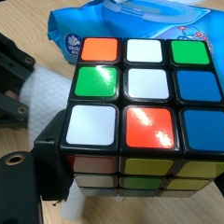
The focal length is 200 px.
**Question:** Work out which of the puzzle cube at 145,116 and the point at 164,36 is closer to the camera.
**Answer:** the puzzle cube at 145,116

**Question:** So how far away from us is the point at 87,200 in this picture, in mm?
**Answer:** approximately 162mm

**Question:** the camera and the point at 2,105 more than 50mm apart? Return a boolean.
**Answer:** true

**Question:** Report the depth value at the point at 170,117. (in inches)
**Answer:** approximately 2.3in

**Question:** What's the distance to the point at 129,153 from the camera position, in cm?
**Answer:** approximately 5.4cm

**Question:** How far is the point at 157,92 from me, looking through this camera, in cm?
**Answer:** approximately 6.5cm

